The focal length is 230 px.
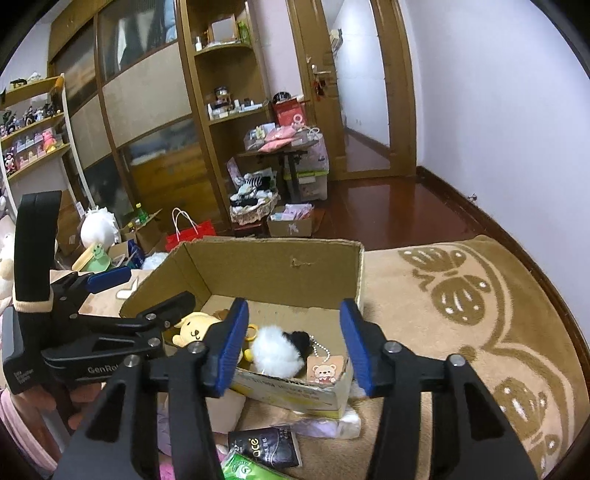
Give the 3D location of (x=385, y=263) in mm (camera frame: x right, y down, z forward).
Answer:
(142, 29, 337)

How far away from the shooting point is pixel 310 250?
0.24 m

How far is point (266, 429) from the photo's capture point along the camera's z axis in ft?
0.53

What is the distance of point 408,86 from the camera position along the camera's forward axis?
4.378 feet

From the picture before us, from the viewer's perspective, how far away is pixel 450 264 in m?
0.30

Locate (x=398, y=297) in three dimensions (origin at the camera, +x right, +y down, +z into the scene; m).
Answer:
(0.140, 0.070, 0.279)

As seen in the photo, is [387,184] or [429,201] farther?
[387,184]

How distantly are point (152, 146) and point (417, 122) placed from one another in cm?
204.0

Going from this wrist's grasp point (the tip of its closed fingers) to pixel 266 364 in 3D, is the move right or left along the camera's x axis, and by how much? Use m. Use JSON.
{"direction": "left", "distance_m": 0.030}

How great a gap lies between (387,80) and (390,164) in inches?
29.47

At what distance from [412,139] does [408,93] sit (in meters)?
0.41

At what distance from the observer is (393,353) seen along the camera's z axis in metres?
0.07

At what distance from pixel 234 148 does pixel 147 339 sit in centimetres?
146.6

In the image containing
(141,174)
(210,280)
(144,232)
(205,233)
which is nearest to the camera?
(210,280)

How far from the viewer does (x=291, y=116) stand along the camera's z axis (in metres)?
1.40

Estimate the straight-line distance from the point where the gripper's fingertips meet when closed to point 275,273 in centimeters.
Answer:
14.8

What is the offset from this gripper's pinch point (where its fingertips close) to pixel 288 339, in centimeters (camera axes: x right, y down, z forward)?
(-0.7, 5.9, 8.7)

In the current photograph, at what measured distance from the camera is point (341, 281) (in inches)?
9.81

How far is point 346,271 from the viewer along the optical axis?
238mm

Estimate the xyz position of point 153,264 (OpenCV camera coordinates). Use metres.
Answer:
(-0.637, 0.089, 0.891)

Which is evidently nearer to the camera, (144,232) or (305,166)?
(144,232)

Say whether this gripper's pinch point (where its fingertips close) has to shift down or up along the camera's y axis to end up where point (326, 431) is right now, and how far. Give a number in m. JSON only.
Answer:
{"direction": "down", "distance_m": 0.118}

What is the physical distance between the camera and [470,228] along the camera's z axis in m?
1.11

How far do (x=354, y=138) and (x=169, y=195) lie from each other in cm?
149.4

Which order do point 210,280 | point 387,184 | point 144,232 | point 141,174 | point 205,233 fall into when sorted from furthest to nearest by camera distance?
point 387,184, point 141,174, point 144,232, point 205,233, point 210,280

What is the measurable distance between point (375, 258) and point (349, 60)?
5.783ft

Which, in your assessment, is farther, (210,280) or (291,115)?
(291,115)
